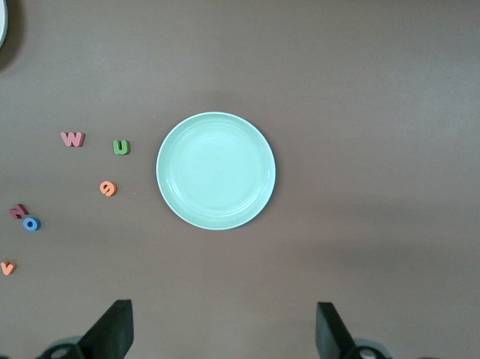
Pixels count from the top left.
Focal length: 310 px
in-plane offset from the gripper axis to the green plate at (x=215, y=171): 2 inches left, 2 inches up
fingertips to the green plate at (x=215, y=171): 16 inches
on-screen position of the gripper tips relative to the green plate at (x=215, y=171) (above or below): below
